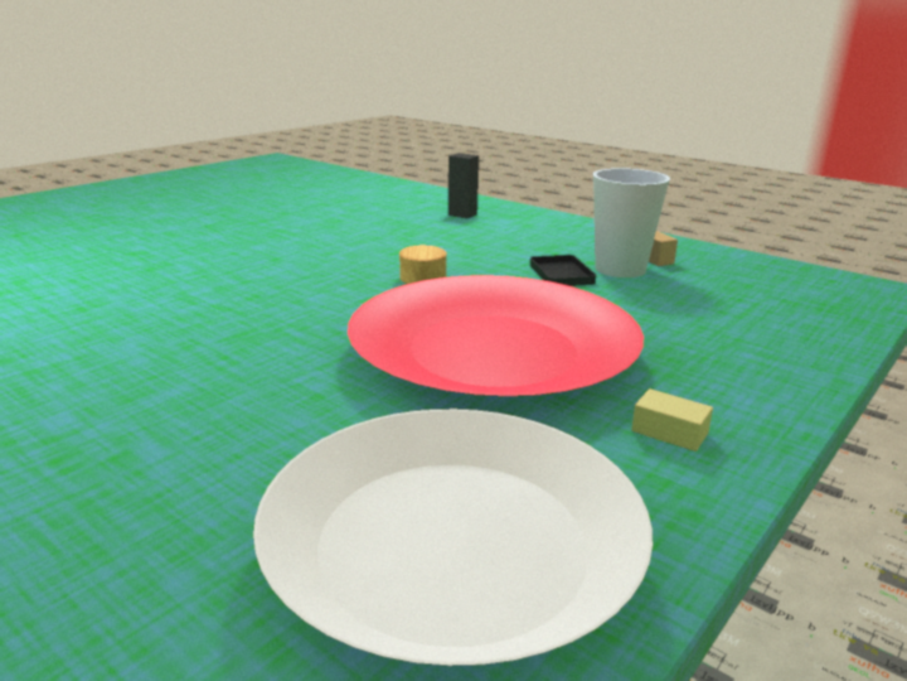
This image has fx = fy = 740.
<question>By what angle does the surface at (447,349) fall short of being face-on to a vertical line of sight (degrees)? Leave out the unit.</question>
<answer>0</answer>
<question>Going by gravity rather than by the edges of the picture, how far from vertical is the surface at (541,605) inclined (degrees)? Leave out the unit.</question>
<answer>90</answer>
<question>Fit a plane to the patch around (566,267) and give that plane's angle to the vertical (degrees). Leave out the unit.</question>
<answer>89</answer>
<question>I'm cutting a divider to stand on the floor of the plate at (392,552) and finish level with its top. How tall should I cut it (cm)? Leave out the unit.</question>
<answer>2.3</answer>
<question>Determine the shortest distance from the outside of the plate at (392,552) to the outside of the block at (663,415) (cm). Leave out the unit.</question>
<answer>7.0</answer>
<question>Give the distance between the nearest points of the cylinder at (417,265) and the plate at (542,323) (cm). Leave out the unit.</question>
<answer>4.4</answer>
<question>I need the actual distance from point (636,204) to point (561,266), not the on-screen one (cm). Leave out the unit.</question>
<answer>11.0</answer>
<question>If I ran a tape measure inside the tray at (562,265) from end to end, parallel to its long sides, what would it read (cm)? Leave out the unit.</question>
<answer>7.1</answer>
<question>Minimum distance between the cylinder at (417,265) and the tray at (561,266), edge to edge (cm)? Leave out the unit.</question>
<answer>10.0</answer>
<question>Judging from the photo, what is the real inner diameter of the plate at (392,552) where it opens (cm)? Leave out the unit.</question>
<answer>19.9</answer>
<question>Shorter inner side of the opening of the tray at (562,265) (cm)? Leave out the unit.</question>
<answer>4.9</answer>
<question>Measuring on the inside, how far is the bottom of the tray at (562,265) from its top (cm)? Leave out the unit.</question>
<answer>0.8</answer>
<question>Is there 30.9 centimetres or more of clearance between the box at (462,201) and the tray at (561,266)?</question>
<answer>No</answer>
